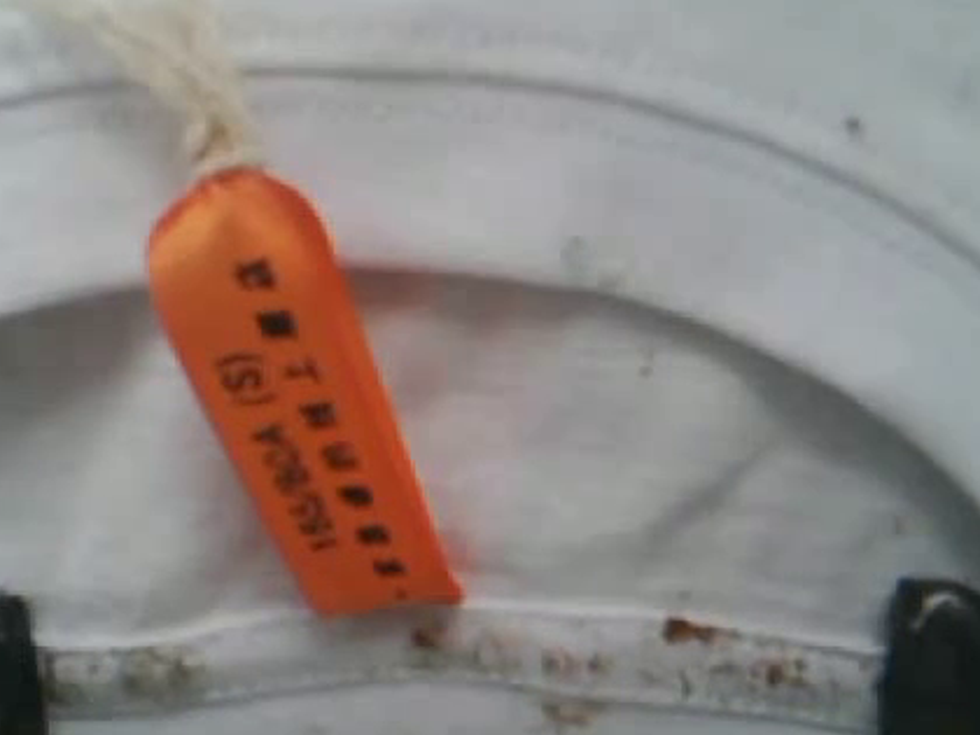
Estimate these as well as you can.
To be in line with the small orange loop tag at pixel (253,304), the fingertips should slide 0.7 inches to the left.
